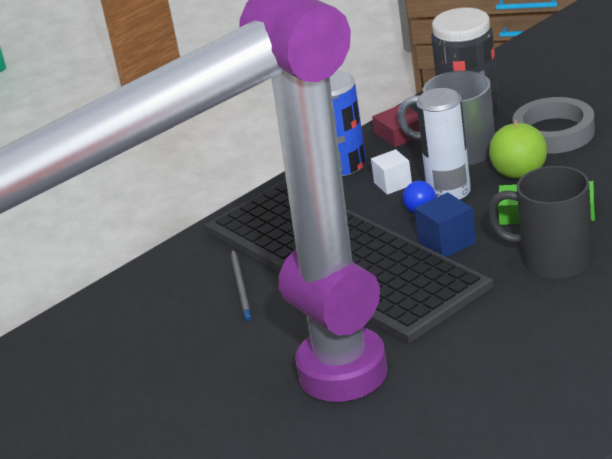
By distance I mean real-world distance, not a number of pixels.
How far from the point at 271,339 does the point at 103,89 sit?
9.141 feet

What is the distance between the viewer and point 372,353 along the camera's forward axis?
1.553 m

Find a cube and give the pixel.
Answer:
(445, 225)

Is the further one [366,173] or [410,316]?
[366,173]

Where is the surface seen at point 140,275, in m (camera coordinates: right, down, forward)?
(-0.196, 0.055, 1.802)

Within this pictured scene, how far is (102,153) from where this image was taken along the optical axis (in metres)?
1.362

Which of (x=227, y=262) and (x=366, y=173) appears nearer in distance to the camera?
(x=227, y=262)

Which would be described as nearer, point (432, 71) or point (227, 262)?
point (227, 262)

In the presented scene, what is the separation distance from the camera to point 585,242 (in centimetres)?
166.4

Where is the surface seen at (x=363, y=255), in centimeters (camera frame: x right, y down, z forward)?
(6.6, 3.0, 173.8)

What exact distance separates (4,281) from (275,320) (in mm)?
1993

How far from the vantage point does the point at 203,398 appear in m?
1.588

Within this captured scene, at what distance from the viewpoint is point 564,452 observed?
143.9 centimetres

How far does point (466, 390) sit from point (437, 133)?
36.8cm

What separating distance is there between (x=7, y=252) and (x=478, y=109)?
2.040m

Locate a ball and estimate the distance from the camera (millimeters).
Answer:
[418, 194], 1801 millimeters

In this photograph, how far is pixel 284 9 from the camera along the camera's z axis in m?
1.349

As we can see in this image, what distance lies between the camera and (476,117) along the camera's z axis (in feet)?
6.146

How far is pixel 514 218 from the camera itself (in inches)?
69.86
